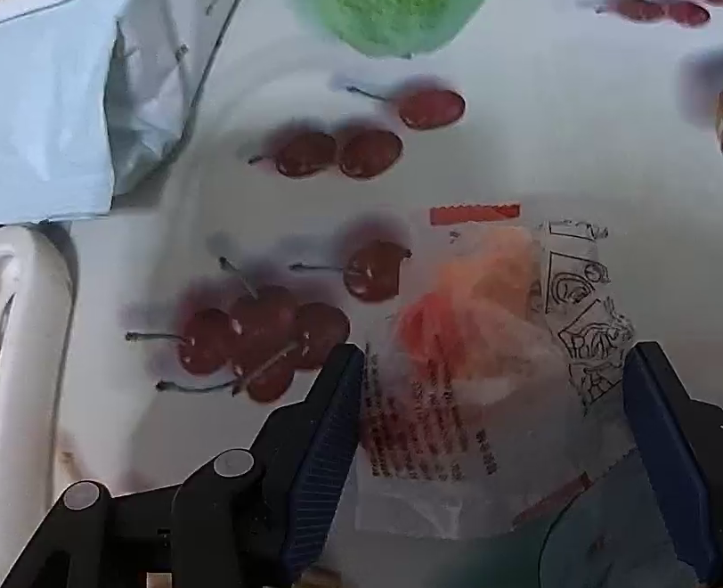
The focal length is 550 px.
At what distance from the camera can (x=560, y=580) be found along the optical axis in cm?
10.2

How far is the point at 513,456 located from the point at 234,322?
7.9 cm

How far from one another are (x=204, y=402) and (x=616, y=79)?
15.9 centimetres

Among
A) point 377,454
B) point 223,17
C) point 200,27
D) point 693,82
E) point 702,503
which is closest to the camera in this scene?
point 702,503

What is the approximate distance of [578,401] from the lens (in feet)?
0.39

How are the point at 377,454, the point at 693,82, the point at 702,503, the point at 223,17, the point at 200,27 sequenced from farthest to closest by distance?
1. the point at 223,17
2. the point at 200,27
3. the point at 693,82
4. the point at 377,454
5. the point at 702,503

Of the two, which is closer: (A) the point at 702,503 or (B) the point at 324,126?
(A) the point at 702,503

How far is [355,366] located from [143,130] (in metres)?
0.09

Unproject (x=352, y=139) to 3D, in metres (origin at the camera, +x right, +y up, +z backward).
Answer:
(-0.004, 0.047, -0.165)

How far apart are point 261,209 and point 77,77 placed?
0.220ft

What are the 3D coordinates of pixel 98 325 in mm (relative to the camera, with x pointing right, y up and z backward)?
(-82, -12, -155)

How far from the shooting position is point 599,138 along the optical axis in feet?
0.48

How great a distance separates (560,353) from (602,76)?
9.8cm

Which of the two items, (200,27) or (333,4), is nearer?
(200,27)

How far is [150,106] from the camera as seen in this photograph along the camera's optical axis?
0.15 metres

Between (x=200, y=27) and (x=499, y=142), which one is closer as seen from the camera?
(x=499, y=142)

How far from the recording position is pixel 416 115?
0.17 metres

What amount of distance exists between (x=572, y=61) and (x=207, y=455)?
0.539ft

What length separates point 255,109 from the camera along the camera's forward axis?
0.594 feet

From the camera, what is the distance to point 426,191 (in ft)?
0.50

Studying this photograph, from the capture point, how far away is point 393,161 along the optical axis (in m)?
0.16

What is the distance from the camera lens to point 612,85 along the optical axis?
0.15 metres

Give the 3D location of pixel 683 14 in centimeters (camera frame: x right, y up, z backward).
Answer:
(12.1, 10.7, -16.5)
